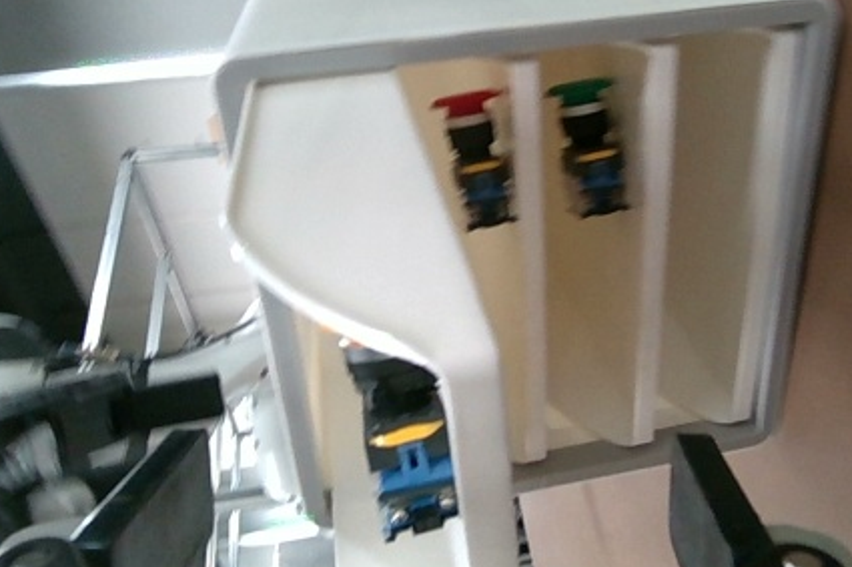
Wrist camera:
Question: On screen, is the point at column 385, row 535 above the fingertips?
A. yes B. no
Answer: B.

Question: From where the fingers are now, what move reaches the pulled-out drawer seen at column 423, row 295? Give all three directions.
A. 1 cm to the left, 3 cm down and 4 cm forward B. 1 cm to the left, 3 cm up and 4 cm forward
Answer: B.

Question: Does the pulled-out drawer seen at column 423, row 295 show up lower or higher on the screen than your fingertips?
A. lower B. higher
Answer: B.

